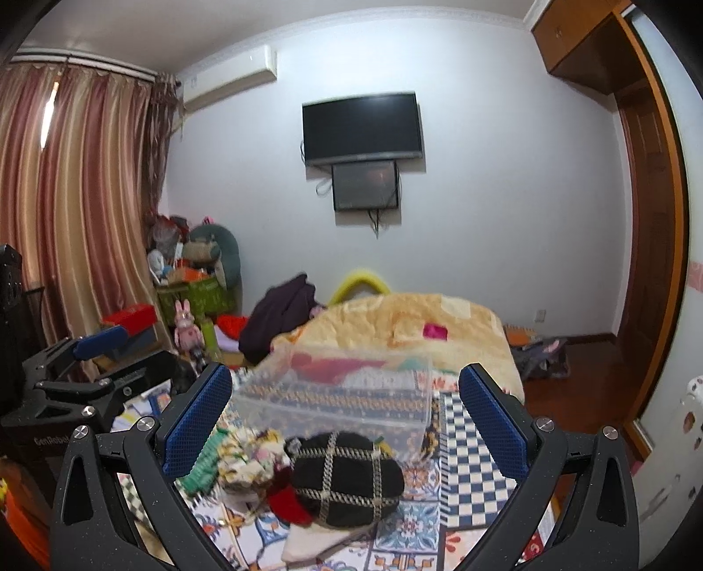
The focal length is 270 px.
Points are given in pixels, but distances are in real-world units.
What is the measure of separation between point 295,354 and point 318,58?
1.965 m

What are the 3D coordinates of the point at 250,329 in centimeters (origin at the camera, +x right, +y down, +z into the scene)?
(-36.7, 15.1, 102.6)

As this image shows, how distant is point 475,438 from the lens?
0.298 m

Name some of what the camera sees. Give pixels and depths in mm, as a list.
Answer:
- hat (347, 479): 206 mm

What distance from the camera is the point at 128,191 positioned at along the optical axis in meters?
1.416

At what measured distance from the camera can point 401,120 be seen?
53.53 inches

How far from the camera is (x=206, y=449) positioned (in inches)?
11.15

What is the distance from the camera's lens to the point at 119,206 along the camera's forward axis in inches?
52.67

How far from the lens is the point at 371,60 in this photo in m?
1.319

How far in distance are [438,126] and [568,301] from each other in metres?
1.510

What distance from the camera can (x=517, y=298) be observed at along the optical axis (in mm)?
1562

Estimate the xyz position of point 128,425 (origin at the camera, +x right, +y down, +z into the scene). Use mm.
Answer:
(-695, 433, 590)

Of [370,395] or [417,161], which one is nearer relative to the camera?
[370,395]

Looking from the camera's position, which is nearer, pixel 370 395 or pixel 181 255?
pixel 370 395

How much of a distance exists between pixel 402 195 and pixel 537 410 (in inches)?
57.66

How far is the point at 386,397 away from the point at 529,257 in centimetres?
160.4

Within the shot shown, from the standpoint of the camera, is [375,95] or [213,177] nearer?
[375,95]

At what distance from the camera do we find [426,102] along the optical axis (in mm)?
1343
